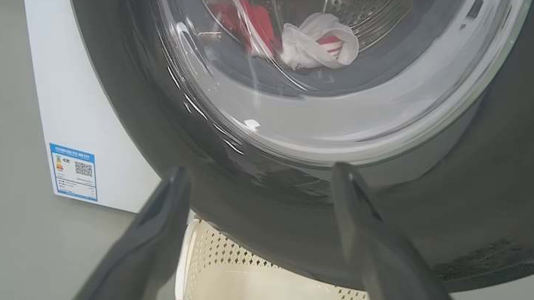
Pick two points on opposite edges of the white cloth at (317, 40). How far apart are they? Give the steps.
True span ≈ 9.8 cm
Edge pixels: (282, 41), (357, 40)
Apparent span = √((357 - 282)² + (41 - 40)²) = 75 px
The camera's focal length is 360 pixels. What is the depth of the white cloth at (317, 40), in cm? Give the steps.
Distance from the camera = focal length × true span / apparent span = 360 × 9.8 / 75 = 47.0 cm
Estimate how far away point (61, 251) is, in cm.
54.7
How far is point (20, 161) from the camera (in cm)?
66.0
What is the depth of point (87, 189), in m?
0.58
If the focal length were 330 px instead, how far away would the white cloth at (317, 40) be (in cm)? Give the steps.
Distance from the camera = focal length × true span / apparent span = 330 × 9.8 / 75 = 43.1 cm
